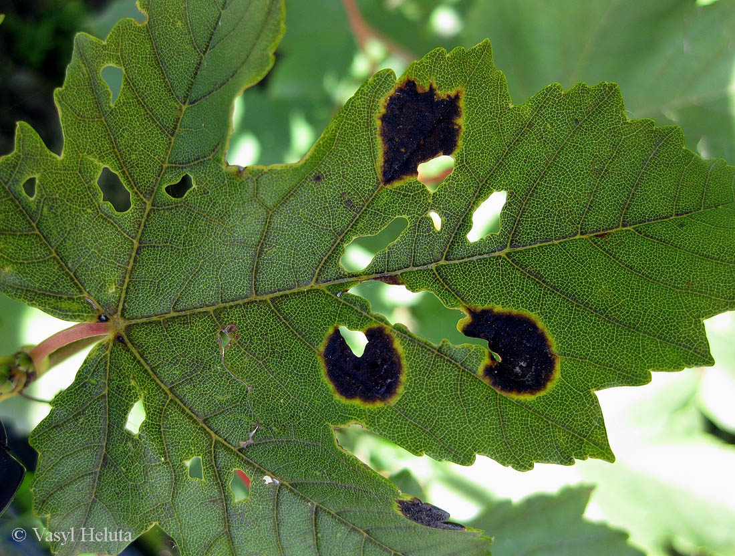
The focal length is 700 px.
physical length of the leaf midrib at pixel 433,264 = 10 cm
